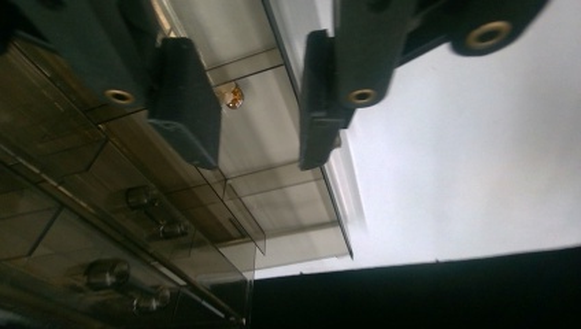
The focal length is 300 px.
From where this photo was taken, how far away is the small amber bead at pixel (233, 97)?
14.3 centimetres
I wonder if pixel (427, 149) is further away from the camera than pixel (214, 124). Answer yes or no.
yes
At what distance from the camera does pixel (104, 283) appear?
10.4 centimetres
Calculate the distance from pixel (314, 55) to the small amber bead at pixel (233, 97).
7.6 centimetres
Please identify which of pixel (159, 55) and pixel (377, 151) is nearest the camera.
pixel (159, 55)
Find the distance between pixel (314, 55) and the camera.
7.5 centimetres
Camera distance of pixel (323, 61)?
7.4 centimetres
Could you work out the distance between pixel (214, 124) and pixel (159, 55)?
2.6 centimetres
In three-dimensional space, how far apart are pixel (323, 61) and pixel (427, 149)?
12.8 centimetres
